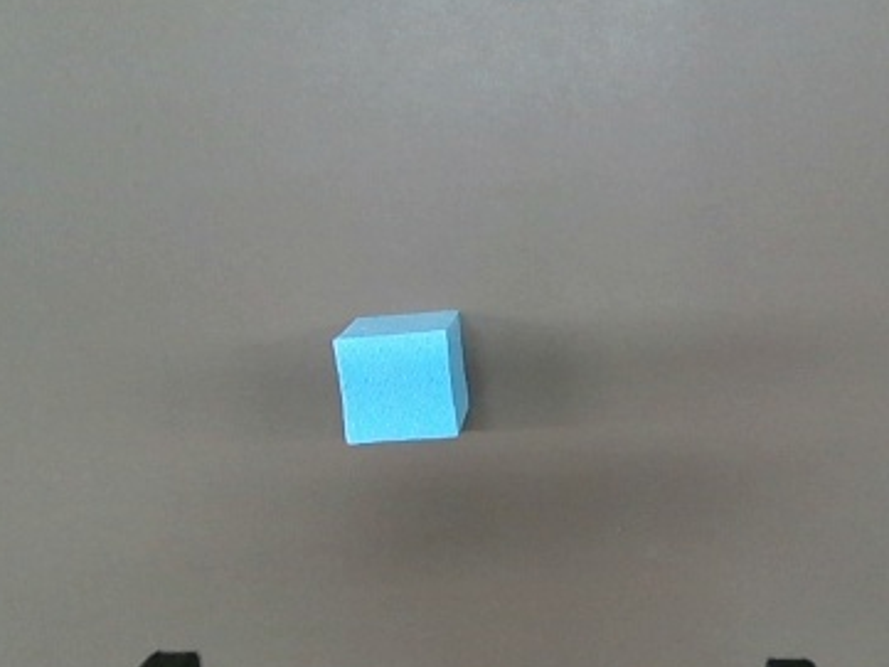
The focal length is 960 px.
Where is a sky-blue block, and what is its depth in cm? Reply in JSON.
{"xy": [400, 365], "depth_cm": 50.6}
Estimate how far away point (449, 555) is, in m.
0.585
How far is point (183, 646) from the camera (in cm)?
59.5
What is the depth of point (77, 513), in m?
0.579
